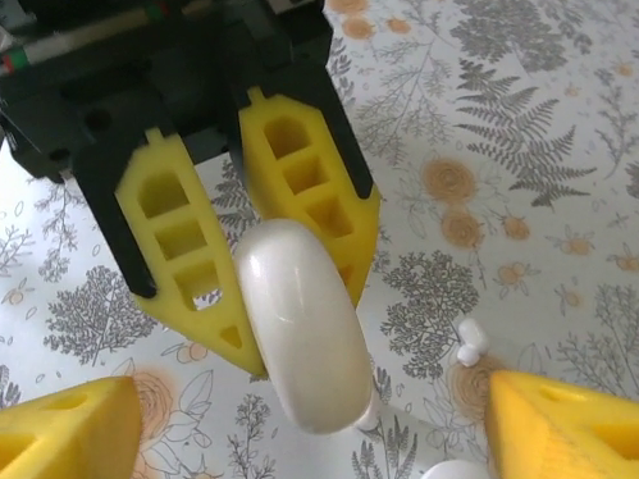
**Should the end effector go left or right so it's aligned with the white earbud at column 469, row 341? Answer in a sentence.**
I'd say right.

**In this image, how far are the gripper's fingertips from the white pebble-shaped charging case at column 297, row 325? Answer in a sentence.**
Distance is 1.4 centimetres.

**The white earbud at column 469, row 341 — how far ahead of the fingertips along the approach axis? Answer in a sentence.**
It's 15.9 centimetres.

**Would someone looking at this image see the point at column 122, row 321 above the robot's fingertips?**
Yes.

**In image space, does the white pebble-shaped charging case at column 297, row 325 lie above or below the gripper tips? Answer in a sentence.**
The white pebble-shaped charging case at column 297, row 325 appears above the gripper tips in the camera image.

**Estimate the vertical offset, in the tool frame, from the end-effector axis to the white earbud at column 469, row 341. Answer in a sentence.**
The gripper should go 12.1 centimetres down.

